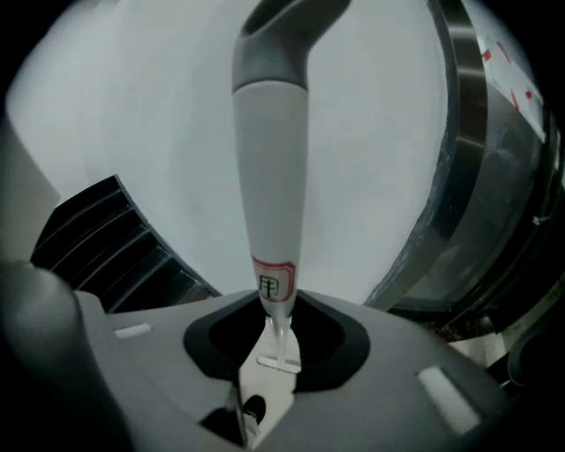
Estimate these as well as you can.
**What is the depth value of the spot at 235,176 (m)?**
About 0.30 m.

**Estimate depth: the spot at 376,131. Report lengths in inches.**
About 6 in.

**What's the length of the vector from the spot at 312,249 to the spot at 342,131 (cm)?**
About 26 cm.

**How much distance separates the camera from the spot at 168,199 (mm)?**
About 492 mm.

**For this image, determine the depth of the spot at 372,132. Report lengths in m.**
About 0.16 m.

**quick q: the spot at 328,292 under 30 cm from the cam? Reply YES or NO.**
NO.

